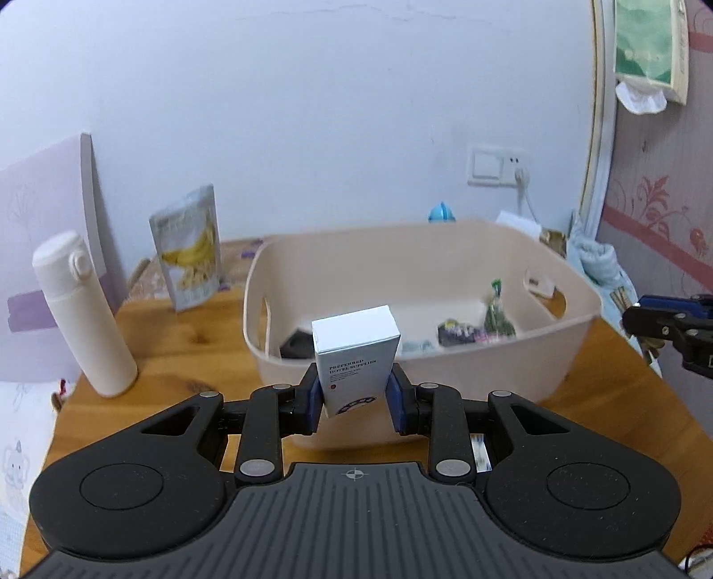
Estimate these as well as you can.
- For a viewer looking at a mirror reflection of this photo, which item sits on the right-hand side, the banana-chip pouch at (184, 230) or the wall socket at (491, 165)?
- The banana-chip pouch
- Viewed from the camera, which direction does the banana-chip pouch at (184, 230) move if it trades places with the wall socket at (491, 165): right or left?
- Right
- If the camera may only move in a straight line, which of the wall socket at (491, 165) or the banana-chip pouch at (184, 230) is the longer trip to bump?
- The wall socket
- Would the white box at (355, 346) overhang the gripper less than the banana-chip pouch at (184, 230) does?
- Yes
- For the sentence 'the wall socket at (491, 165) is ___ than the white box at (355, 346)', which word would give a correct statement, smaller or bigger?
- Bigger
